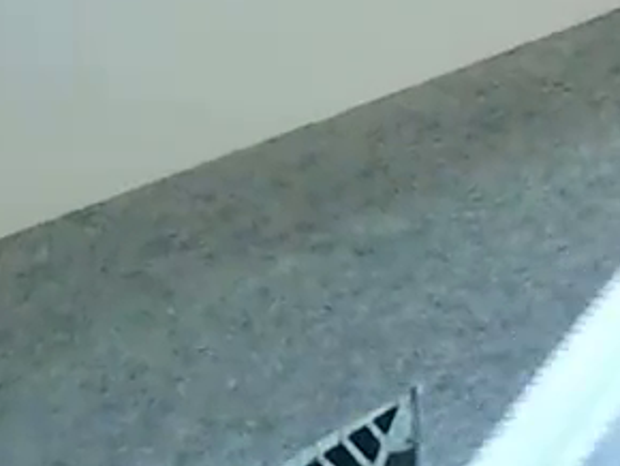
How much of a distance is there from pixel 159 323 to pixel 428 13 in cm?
23.4

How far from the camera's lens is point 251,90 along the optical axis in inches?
21.38

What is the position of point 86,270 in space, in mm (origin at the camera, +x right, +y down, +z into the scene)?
(-109, 19, 499)

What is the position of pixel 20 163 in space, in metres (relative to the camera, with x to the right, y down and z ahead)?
(-0.148, -0.035, 0.530)

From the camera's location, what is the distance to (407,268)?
43.3cm

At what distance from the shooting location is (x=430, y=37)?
1.824ft

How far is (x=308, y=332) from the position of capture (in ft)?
1.368

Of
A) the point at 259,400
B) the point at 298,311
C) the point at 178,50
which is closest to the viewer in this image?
the point at 259,400

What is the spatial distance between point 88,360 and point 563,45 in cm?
32.0

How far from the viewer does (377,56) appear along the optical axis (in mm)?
553

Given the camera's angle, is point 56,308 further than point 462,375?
Yes

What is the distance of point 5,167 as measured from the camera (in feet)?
1.738

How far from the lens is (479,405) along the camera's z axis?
0.357 meters

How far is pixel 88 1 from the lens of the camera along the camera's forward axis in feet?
1.628

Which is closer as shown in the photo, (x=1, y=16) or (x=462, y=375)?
(x=462, y=375)

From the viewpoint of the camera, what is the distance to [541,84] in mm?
534

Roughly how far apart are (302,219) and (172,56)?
11.3 centimetres

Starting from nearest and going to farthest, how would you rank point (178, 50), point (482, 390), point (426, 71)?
1. point (482, 390)
2. point (178, 50)
3. point (426, 71)

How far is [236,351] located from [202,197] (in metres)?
0.130

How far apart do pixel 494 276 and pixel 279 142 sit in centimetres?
18.5

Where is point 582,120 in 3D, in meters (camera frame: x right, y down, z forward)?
(0.142, -0.059, 0.494)

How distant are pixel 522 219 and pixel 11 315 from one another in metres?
0.247
